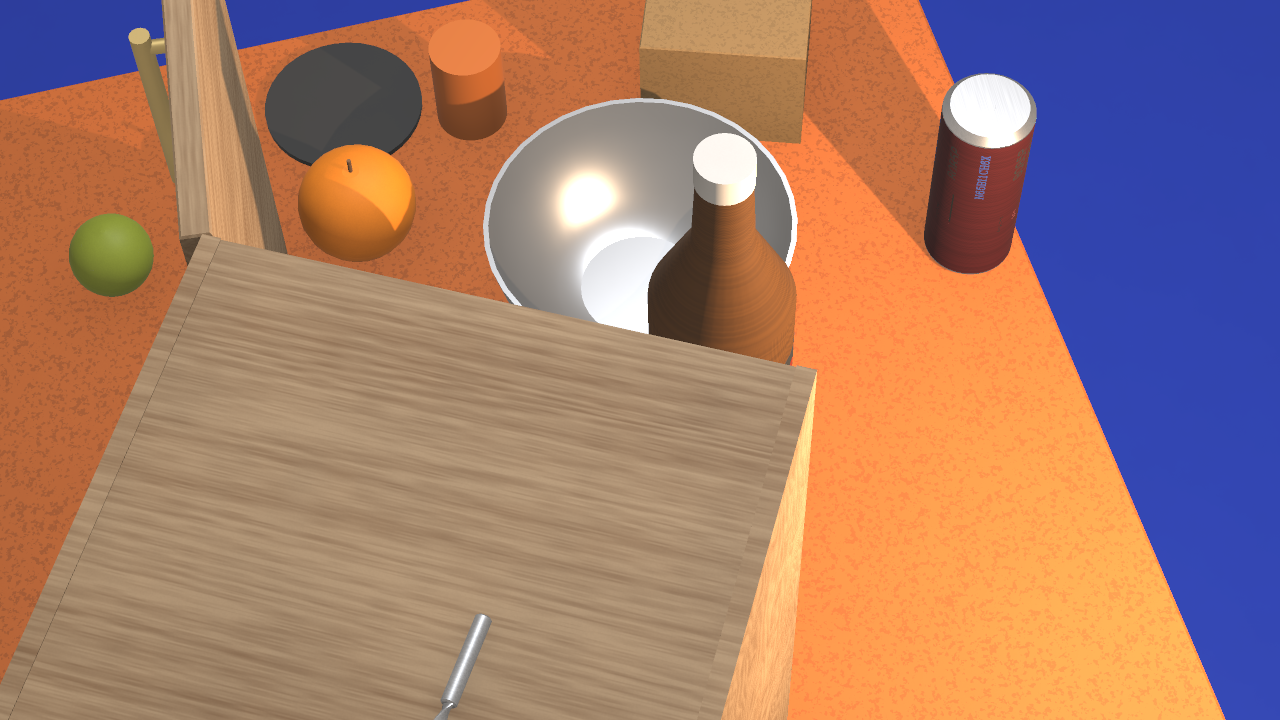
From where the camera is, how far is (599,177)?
147.0 centimetres

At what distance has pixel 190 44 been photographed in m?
1.073

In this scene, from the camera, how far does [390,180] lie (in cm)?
143.1

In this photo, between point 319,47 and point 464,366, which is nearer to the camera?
point 464,366

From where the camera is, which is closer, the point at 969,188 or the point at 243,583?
the point at 243,583

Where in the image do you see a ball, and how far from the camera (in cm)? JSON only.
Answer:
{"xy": [111, 255], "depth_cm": 142.3}

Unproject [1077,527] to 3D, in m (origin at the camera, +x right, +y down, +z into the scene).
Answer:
(0.247, 0.095, 1.367)

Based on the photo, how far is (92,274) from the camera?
142.7 cm

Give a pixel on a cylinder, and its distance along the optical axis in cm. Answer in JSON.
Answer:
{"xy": [468, 79], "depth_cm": 146.8}

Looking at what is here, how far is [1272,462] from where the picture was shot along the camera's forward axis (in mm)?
2361

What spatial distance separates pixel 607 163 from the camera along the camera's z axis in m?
1.467

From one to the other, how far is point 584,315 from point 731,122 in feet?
0.473

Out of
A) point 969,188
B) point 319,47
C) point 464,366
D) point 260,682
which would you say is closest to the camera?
point 260,682

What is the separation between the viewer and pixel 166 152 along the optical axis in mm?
1320

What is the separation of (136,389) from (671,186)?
1.821 ft

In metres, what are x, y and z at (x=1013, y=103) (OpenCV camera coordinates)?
(0.210, -0.144, 1.359)

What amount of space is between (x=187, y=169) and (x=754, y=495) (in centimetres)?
28.8

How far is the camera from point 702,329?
120.4 cm

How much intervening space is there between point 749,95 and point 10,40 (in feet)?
4.689
